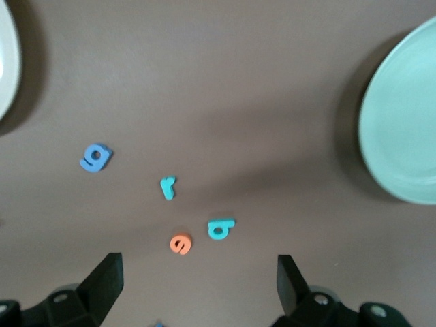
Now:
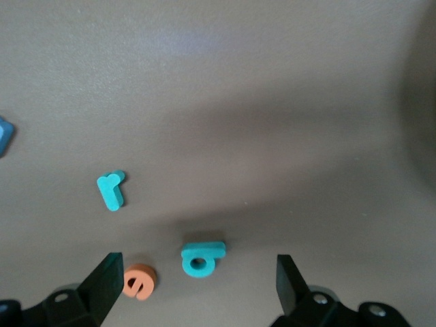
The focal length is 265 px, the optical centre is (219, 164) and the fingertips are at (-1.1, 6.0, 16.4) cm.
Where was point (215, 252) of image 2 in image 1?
[228, 223]
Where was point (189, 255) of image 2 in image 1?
[212, 225]
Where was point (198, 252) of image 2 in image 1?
[218, 224]
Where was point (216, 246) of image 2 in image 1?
[229, 220]
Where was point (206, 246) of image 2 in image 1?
[222, 220]
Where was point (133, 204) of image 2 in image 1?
[180, 195]
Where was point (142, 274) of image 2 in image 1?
[184, 238]
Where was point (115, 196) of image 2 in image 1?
[170, 191]
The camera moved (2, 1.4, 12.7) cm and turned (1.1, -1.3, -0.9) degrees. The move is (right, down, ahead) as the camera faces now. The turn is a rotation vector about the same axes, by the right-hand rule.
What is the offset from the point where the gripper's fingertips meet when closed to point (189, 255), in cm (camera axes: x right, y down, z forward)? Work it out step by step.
Same point in image 1: (212, 225)
Lens distortion: small
Without the rotation = (212, 225) rotated by (-1.1, 1.3, 0.9) degrees = (217, 230)
Shift in x = 217 − 189 = 28 px
Pixels from centre = 217 − 219 = -2 px
Depth = (focal length × move right − pixels from centre × move ahead) ÷ shift = (265 × 2 − (-2) × 12.7) ÷ 28 = (530 − (-25.4)) ÷ 28 = 555.4 ÷ 28 = 19.8 cm
Right of the camera = (x − centre x) × depth ÷ focal length = (189 − 219) × 19.8 ÷ 265 = -2.2 cm
Down from the camera = (y − centre y) × depth ÷ focal length = (255 − 164) × 19.8 ÷ 265 = 6.8 cm
From the fingertips = (right, down, depth) − fingertips = (-2.2, 6.8, 19.8) − (-1.1, 6.0, 16.4) = (-1.1, 0.8, 3.4) cm
If I closed now, would that point be between the fingertips? no
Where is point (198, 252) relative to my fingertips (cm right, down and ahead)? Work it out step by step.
Same point in image 1: (218, 224)
Lens distortion: small
Without the rotation = (218, 224) rotated by (-1.1, 1.3, 0.9) degrees = (223, 229)
Shift in x = 223 − 198 = 25 px
Pixels from centre = 223 − 219 = 4 px
Depth = (focal length × move right − pixels from centre × move ahead) ÷ shift = (265 × 2 − 4 × 12.7) ÷ 25 = (530 − 50.8) ÷ 25 = 479.2 ÷ 25 = 19.2 cm
Right of the camera = (x − centre x) × depth ÷ focal length = (198 − 219) × 19.2 ÷ 265 = -1.5 cm
Down from the camera = (y − centre y) × depth ÷ focal length = (252 − 164) × 19.2 ÷ 265 = 6.4 cm
From the fingertips = (right, down, depth) − fingertips = (-1.5, 6.4, 19.2) − (-1.1, 6.0, 16.4) = (-0.4, 0.4, 2.8) cm
If I closed now, would that point be between the fingertips? no
